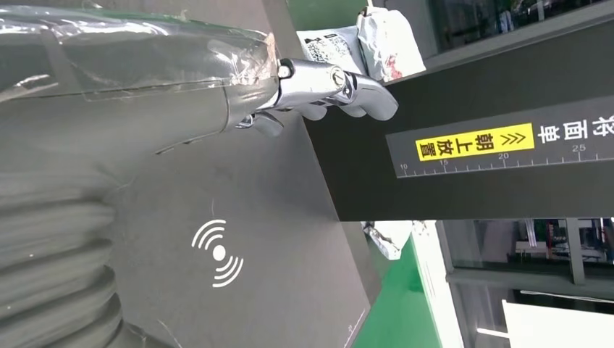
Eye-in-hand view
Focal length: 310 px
I need to know: is the spot at pixel (241, 135) nearer the camera than the spot at pixel (182, 151) is? Return a boolean. False
Kindly provide the distance between the spot at pixel (241, 135) and the spot at pixel (182, 151). [inches] Approx. 2.4 inches
